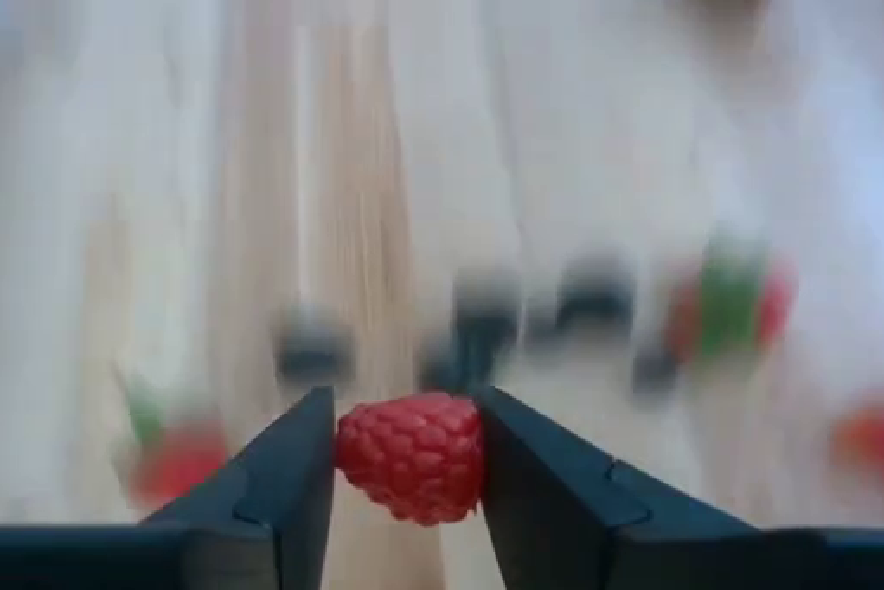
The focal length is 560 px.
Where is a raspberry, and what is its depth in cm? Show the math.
Position in the image: (409, 438)
Edges: (341, 469), (482, 453)
Size in pixels = √((482 − 341)² + (469 − 453)²) = 142 px
True size ≈ 2.4 cm
Distance = focal length × true size / size in pixels = 560 × 2.4 / 142 = 9.5 cm
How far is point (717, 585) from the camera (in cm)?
4.4
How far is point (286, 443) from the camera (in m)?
0.078
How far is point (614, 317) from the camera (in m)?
0.202
